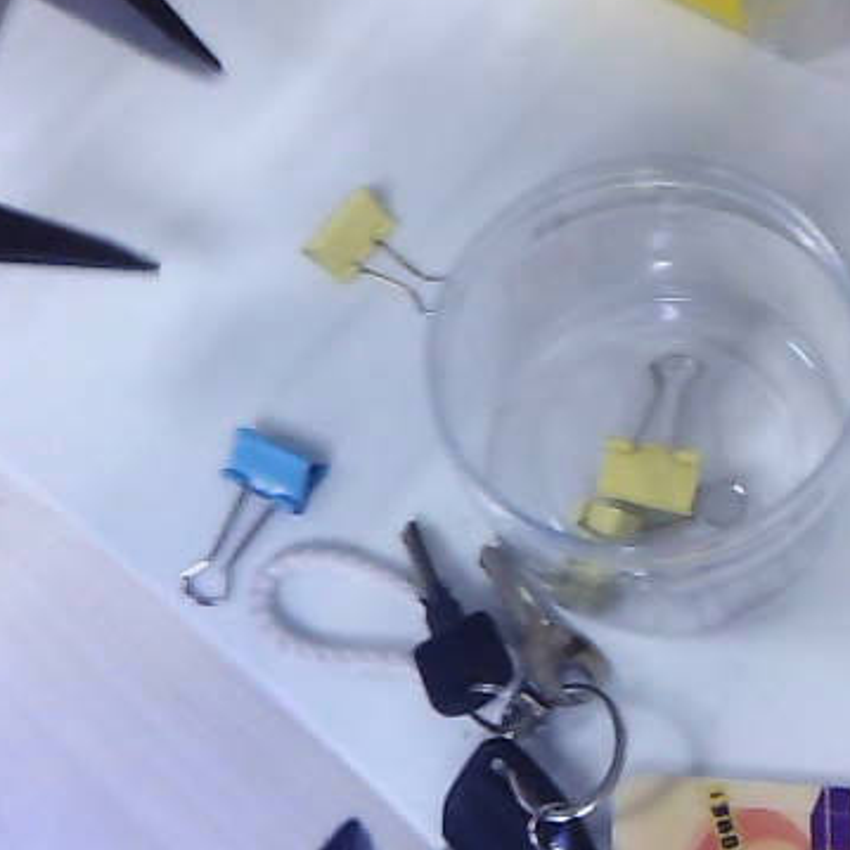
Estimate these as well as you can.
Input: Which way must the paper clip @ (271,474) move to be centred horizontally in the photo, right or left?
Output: Right.
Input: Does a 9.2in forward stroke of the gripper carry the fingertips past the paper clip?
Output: Yes.
